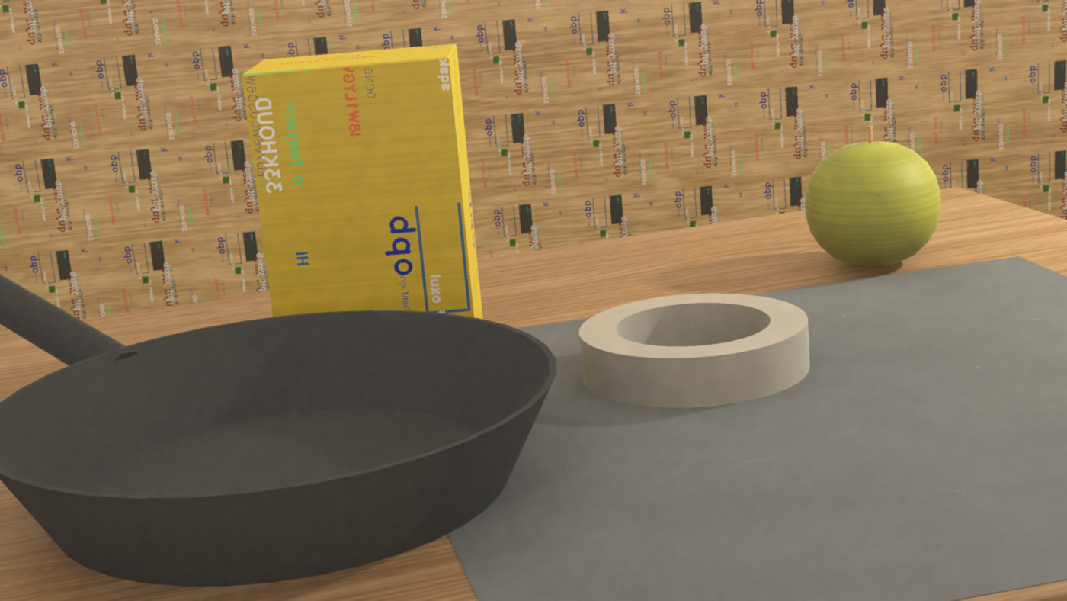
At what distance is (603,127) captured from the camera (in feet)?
12.868

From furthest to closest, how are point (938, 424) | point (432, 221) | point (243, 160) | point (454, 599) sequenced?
point (243, 160) > point (432, 221) > point (938, 424) > point (454, 599)

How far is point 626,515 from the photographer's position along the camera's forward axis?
64.6 centimetres

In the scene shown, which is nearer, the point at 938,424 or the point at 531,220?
the point at 938,424

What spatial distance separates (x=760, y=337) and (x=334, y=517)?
262 mm

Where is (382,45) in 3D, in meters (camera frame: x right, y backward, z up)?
(-0.350, -3.831, 0.590)

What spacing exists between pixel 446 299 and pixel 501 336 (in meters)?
0.081

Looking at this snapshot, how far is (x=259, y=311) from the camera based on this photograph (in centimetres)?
100.3

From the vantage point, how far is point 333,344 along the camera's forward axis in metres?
0.801

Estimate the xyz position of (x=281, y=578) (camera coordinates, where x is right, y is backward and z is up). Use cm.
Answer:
(-9.3, -61.2, -10.3)

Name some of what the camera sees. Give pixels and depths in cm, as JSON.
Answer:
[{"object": "pan", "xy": [263, 436], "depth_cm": 76.2}]

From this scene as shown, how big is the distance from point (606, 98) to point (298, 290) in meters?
3.127

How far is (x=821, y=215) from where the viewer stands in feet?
3.147

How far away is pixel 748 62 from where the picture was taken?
391.2 centimetres

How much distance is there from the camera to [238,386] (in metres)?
0.793

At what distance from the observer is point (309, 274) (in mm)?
826

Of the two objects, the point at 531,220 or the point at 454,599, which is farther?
the point at 531,220

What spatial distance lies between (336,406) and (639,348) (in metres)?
0.148
